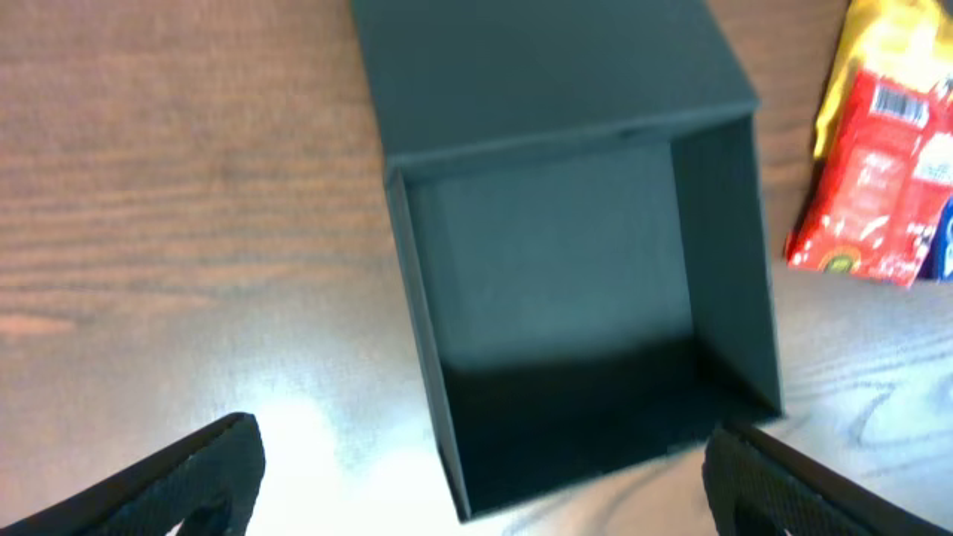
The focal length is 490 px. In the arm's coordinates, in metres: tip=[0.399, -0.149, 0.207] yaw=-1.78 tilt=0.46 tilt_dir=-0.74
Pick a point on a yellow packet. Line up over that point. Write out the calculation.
Yellow packet: pixel (898, 30)
Spot straight below the gripper: (396, 299)
Error right in the picture ~ 0.338 m
Error up in the picture ~ 0.183 m
Picture right, in the arm's axes = (cos(yaw), sin(yaw)) = (cos(-1.78), sin(-1.78)) = (-0.208, -0.978)
Picture up, in the arm's axes = (-sin(yaw), cos(yaw)) = (0.978, -0.208)
Move = error right * picture right + error up * picture up = 0.338 * (-0.208, -0.978) + 0.183 * (0.978, -0.208) = (0.109, -0.369) m
Target = tip + move = (0.399, -0.149) + (0.109, -0.369) = (0.508, -0.518) m
Distance to move = sqrt(0.109**2 + (-0.369)**2) = 0.385 m
Lined up already (within 0.02 m)? 0.385 >= 0.02, so no
